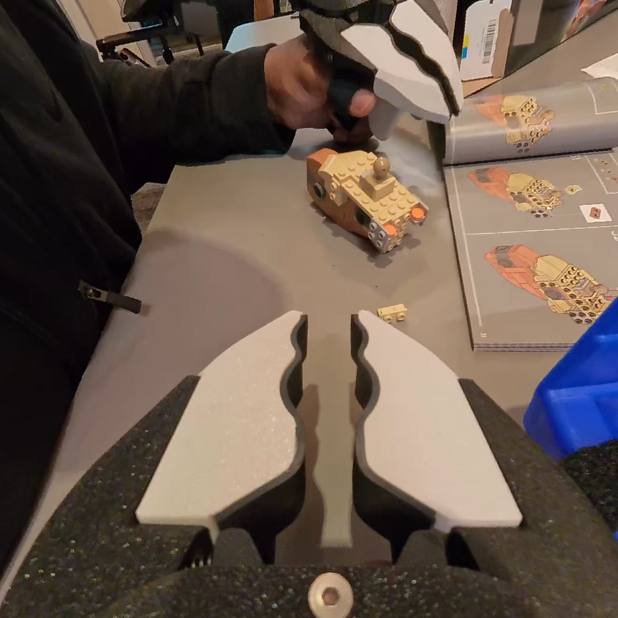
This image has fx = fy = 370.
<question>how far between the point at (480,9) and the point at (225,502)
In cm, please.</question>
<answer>48.2 centimeters</answer>
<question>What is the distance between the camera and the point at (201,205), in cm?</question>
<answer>35.4 centimeters</answer>
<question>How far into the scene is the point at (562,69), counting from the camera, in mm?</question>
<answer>405 millimeters</answer>
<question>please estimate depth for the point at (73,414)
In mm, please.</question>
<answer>219 millimeters</answer>
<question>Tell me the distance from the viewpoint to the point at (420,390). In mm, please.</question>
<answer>88 millimeters</answer>
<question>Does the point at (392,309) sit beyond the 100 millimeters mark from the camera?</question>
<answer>yes</answer>
